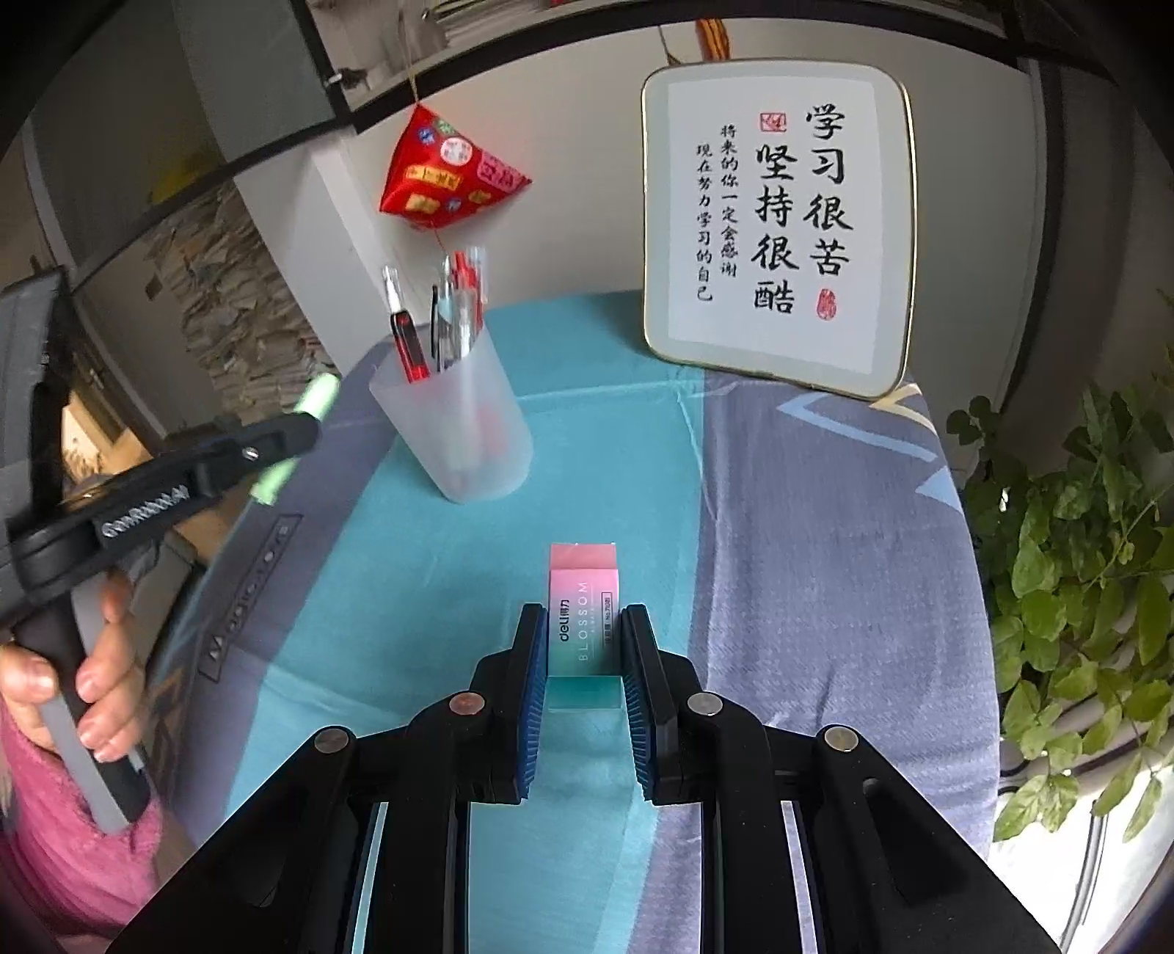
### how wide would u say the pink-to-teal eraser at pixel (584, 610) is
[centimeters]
~1.9 centimeters.

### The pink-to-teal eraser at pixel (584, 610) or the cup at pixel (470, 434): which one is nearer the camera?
The pink-to-teal eraser.

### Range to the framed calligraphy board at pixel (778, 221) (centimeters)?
~23.3 centimeters.

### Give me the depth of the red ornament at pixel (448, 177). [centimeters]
~44.8 centimeters.

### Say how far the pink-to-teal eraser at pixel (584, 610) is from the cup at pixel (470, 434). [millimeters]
~155 millimeters.

